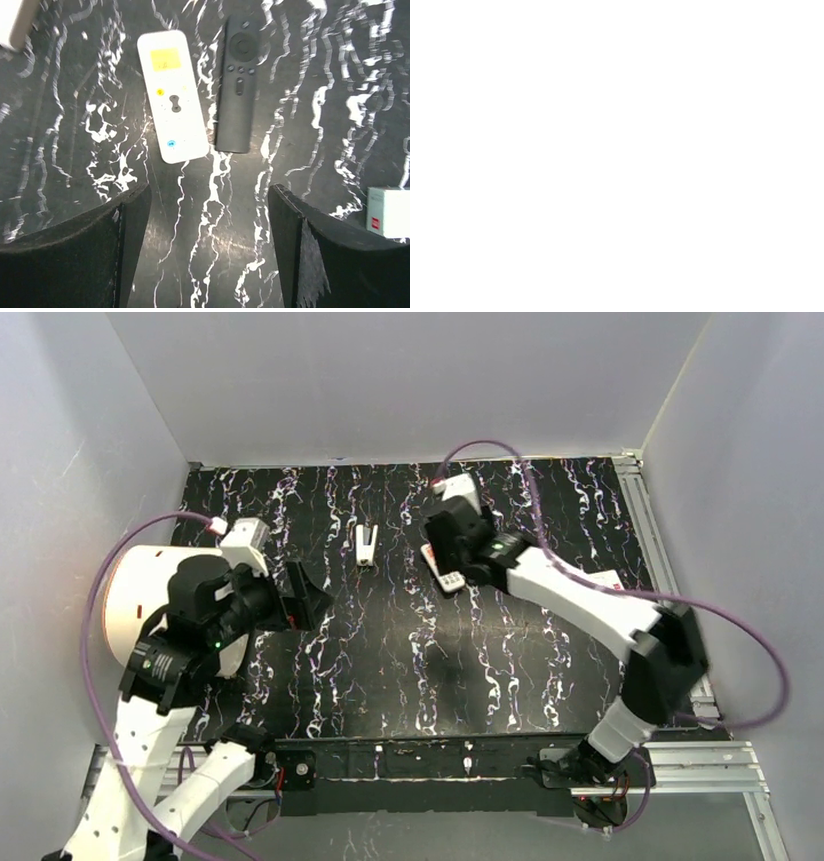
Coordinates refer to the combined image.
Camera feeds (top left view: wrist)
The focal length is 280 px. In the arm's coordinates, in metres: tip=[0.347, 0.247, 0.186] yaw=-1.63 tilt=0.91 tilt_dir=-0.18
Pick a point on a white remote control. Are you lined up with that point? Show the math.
White remote control: pixel (172, 96)
Where the gripper would land if lowered vertically: (192, 177)
Offset right in the picture ≈ -0.020 m
Offset up in the picture ≈ 0.082 m
Picture right, in the arm's axes = (cos(yaw), sin(yaw)) = (cos(-1.63), sin(-1.63)) = (-0.059, -0.998)
Picture up, in the arm's axes = (-sin(yaw), cos(yaw)) = (0.998, -0.059)
Move = offset right × picture right + offset up × picture up = -0.020 × (-0.059, -0.998) + 0.082 × (0.998, -0.059) = (0.083, 0.015) m
New position = tip + move = (0.347, 0.247) + (0.083, 0.015) = (0.430, 0.262) m
Distance to move = √(0.083² + 0.015²) = 0.084 m
Lined up (within 0.02 m)? 0.084 ≥ 0.02, so no
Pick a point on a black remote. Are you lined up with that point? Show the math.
Black remote: pixel (236, 84)
Where the gripper would land if lowered vertically: (192, 177)
Offset right in the picture ≈ 0.048 m
Offset up in the picture ≈ 0.101 m
Picture right, in the arm's axes = (cos(yaw), sin(yaw)) = (cos(-1.63), sin(-1.63)) = (-0.059, -0.998)
Picture up, in the arm's axes = (-sin(yaw), cos(yaw)) = (0.998, -0.059)
Move = offset right × picture right + offset up × picture up = 0.048 × (-0.059, -0.998) + 0.101 × (0.998, -0.059) = (0.098, -0.054) m
New position = tip + move = (0.347, 0.247) + (0.098, -0.054) = (0.445, 0.193) m
Distance to move = √(0.098² + (-0.054)²) = 0.112 m
Lined up (within 0.02 m)? 0.112 ≥ 0.02, so no
